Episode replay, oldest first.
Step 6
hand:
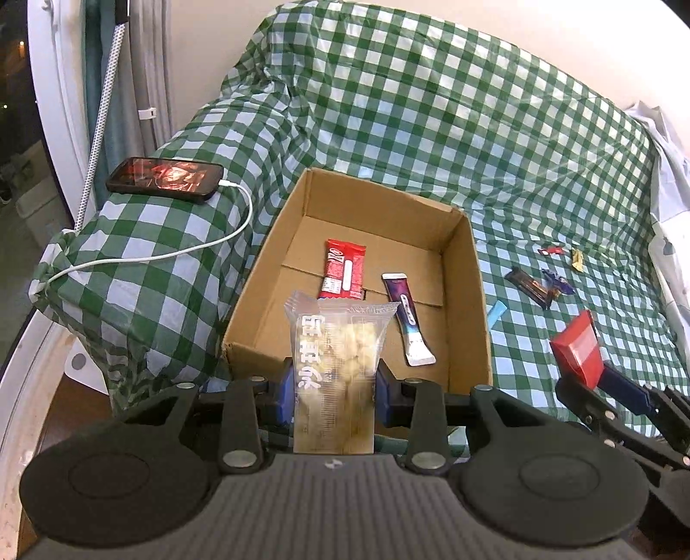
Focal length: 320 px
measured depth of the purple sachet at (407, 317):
44.2 centimetres.
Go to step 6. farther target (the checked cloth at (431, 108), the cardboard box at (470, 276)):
The checked cloth.
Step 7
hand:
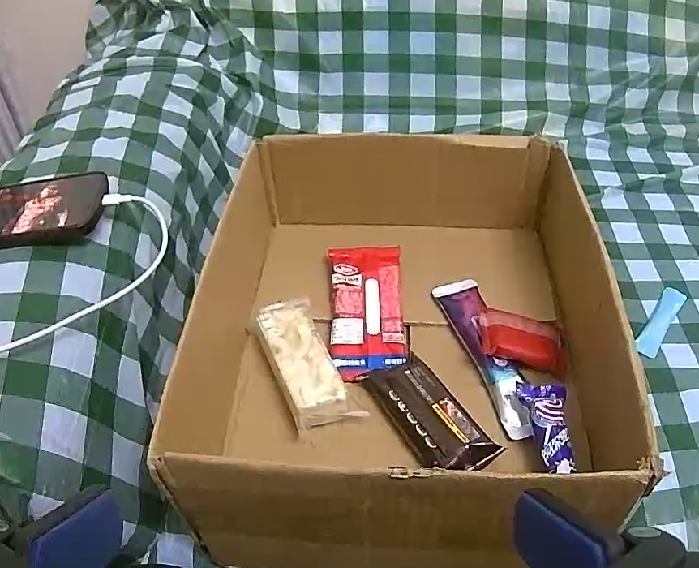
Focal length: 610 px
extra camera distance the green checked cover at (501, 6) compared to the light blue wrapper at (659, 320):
20.2 centimetres.
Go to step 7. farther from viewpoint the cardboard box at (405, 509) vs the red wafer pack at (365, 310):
The red wafer pack.
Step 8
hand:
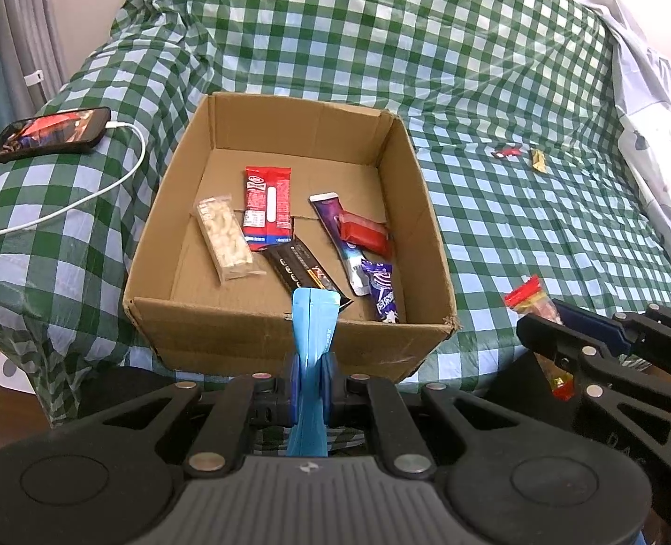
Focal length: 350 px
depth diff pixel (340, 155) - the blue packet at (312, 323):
35.7 centimetres.
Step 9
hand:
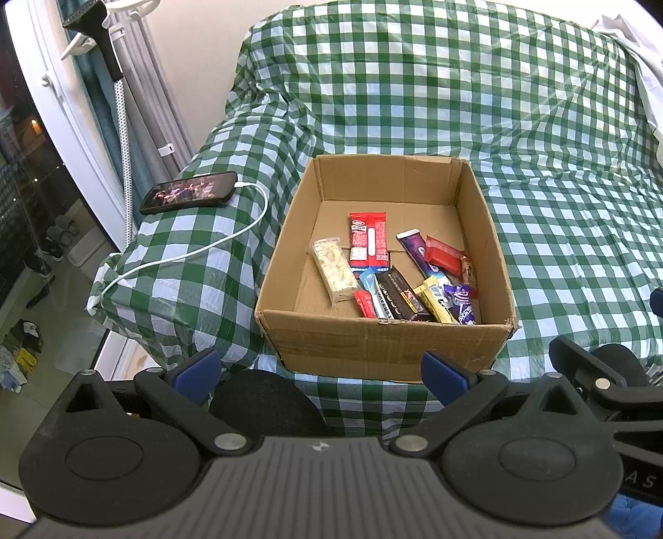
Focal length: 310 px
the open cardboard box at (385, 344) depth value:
31.2 centimetres.
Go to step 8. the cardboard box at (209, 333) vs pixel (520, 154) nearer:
The cardboard box at (209, 333).
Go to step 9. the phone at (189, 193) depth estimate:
42.2 centimetres.
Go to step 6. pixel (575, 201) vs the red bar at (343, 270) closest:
The red bar at (343, 270).
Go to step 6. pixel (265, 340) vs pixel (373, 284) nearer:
Pixel (265, 340).
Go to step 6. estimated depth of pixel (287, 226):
45.3 centimetres.
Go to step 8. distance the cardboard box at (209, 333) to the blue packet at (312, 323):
14.6 centimetres.
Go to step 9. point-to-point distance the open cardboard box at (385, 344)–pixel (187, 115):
106.8 centimetres.
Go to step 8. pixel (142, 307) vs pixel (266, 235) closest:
Pixel (142, 307).
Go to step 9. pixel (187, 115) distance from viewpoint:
93.9 centimetres.
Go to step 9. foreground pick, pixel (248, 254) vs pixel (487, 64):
Pixel (248, 254).
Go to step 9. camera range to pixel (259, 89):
66.7 centimetres.
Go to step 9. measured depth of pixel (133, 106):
63.0 centimetres.
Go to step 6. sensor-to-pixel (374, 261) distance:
52.0 centimetres.
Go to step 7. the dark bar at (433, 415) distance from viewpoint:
40.3 centimetres.
